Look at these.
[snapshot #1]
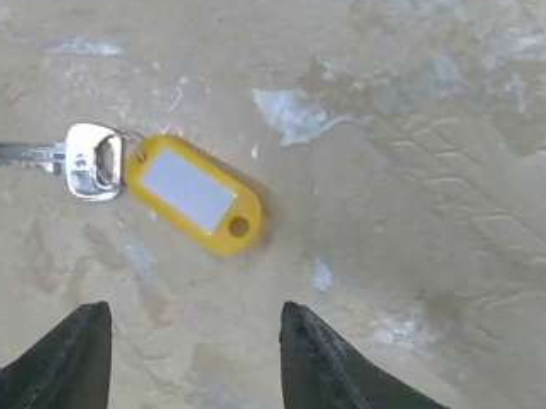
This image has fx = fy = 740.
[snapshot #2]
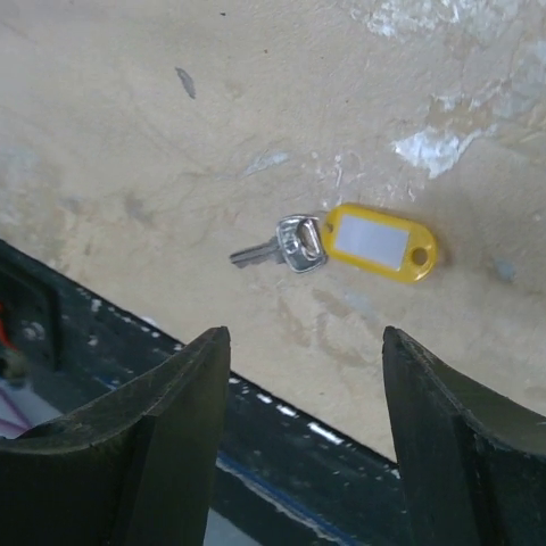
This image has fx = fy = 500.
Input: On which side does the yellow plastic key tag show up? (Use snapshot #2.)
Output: right
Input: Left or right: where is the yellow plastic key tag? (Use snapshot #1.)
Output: left
